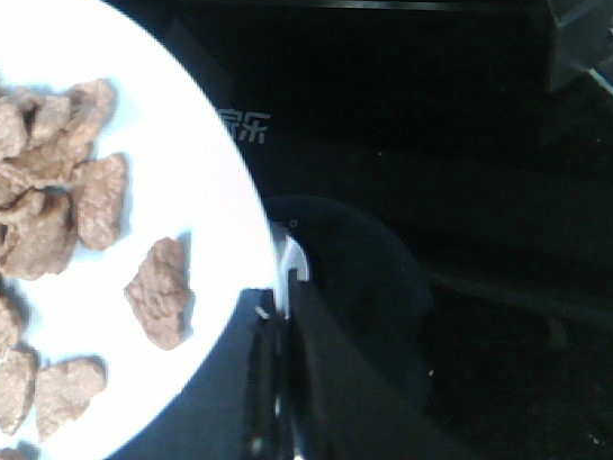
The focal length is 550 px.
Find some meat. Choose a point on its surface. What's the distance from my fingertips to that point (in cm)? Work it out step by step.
Where the fingertips would meet: at (283, 329), depth ≈ 11.7 cm
Meat: at (66, 386), depth ≈ 14.6 cm
Forward = object depth - fingertip depth = 14.6 - 11.7 = 2.9 cm
Right of the fingertips ≈ -5.6 cm
Down from the fingertips ≈ 2.3 cm
Total distance = sqrt(forward^2 + right^2 + down^2) = sqrt(2.9^2 + (-5.6)^2 + 2.3^2) = 6.7 cm
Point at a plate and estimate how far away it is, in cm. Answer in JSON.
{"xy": [50, 37], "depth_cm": 13.7}
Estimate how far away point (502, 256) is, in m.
0.208
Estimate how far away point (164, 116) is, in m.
0.131
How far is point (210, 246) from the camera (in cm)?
13.1
